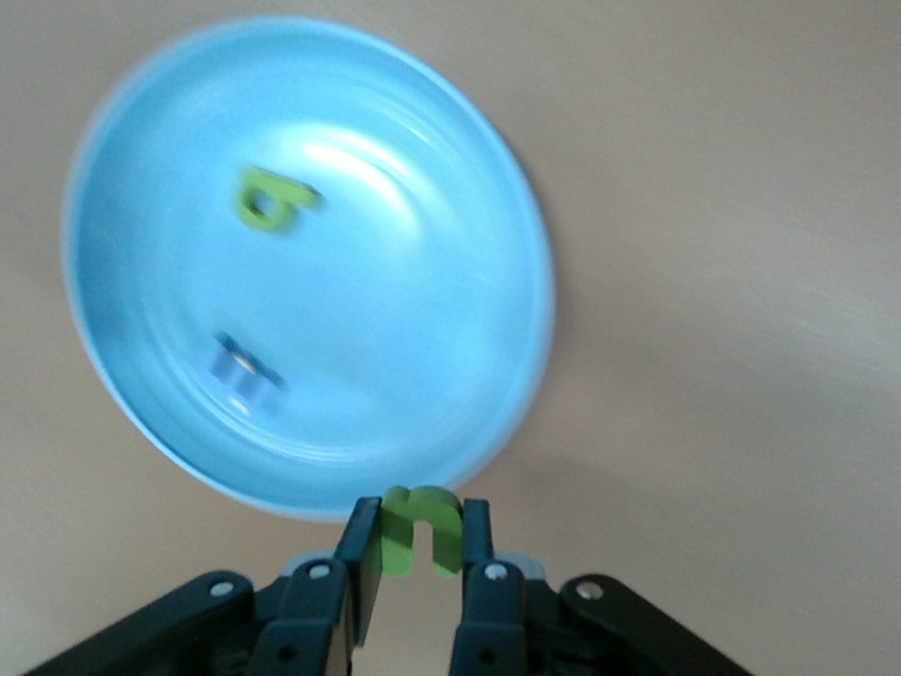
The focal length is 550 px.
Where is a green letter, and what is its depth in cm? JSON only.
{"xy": [278, 199], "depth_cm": 22.3}
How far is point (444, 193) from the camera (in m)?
0.22
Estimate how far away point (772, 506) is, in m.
0.25
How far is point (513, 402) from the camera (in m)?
0.22
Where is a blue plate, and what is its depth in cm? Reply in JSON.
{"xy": [423, 352], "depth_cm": 23.9}
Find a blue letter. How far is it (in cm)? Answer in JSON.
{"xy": [245, 371], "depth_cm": 24.9}
